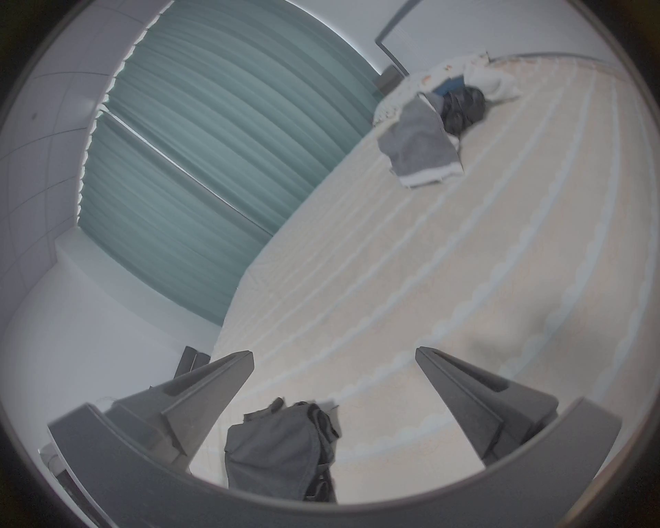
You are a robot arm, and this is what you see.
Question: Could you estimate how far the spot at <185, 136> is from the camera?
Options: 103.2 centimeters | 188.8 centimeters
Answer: 103.2 centimeters

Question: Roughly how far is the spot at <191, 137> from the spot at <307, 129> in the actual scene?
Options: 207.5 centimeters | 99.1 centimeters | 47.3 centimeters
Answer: 99.1 centimeters

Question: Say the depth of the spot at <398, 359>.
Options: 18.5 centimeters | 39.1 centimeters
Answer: 18.5 centimeters

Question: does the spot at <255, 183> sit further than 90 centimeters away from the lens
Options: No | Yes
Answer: Yes

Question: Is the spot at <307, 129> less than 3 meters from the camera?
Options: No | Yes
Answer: Yes

